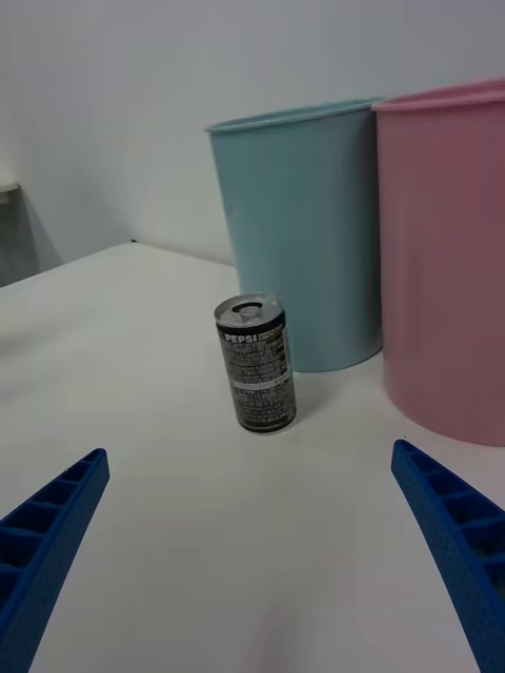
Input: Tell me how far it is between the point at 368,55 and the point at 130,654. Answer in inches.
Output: 19.5 inches
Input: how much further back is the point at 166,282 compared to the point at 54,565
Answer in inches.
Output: 22.5 inches
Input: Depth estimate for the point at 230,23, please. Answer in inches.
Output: 18.9 inches
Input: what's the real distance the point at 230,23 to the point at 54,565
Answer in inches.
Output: 22.6 inches
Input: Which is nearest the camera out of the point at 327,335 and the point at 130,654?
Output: The point at 130,654
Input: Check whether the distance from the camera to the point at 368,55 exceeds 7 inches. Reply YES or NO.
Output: YES
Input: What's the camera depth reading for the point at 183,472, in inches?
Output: 12.4 inches
